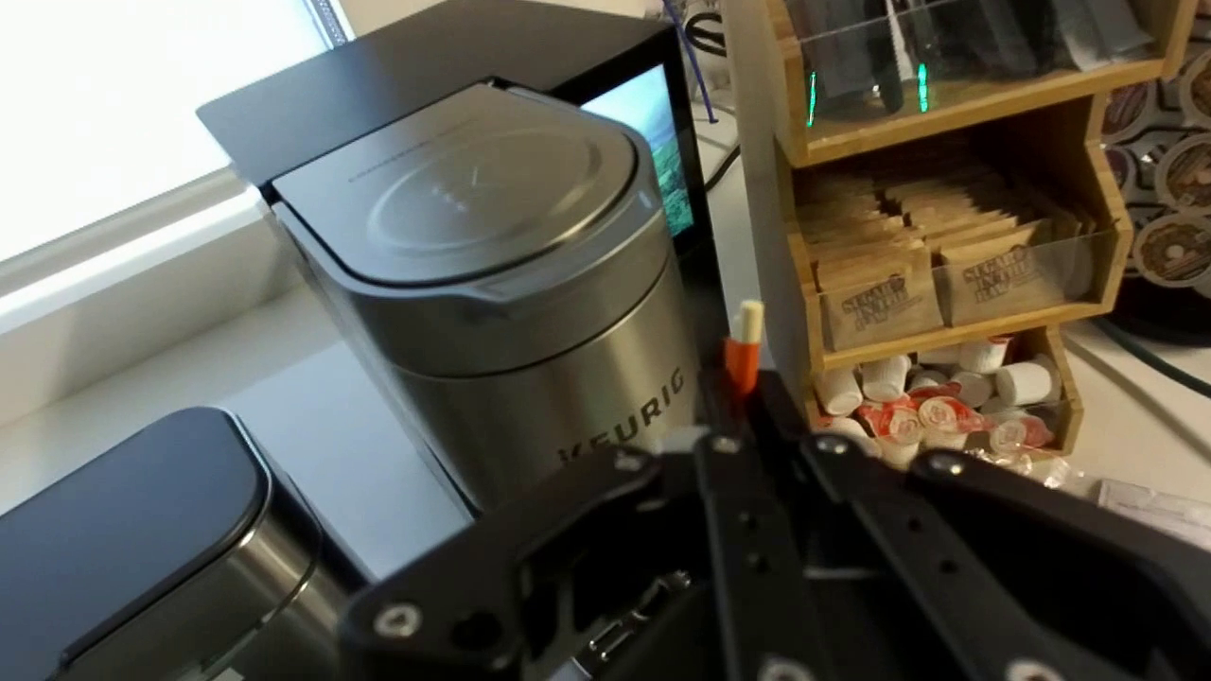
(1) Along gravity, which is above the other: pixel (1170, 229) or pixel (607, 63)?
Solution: Pixel (607, 63)
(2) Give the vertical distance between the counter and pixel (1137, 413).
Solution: 0.0 centimetres
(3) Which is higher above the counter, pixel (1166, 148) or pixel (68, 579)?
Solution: Pixel (68, 579)
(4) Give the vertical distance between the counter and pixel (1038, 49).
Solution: 28.5 centimetres
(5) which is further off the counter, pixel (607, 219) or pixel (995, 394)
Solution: Pixel (607, 219)
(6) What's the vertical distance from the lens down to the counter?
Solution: 43.3 centimetres
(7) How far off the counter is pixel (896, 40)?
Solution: 30.2 centimetres
